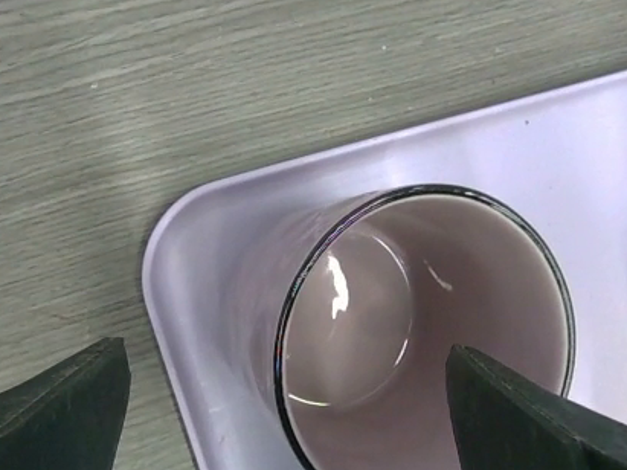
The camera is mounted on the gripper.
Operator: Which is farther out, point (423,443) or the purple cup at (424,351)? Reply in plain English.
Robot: The purple cup at (424,351), by depth.
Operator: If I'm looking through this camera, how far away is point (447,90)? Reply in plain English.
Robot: Maybe 10.1 inches.
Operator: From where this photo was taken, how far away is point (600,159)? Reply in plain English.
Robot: Looks like 11.0 inches.
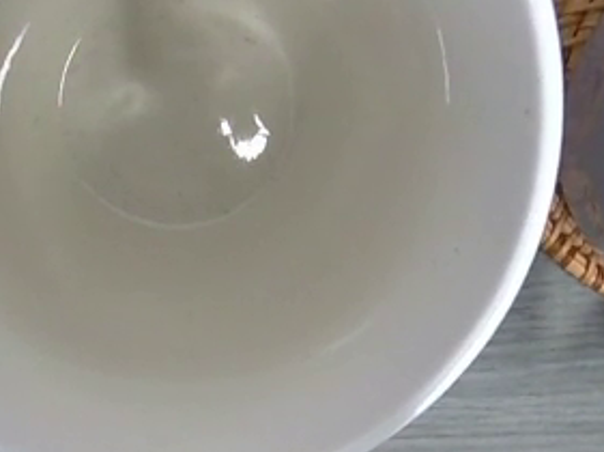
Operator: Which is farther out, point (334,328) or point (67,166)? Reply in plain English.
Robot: Point (67,166), by depth.
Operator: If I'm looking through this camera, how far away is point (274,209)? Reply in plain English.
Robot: Maybe 5.7 inches.
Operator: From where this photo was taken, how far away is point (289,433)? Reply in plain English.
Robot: Looks like 3.9 inches.
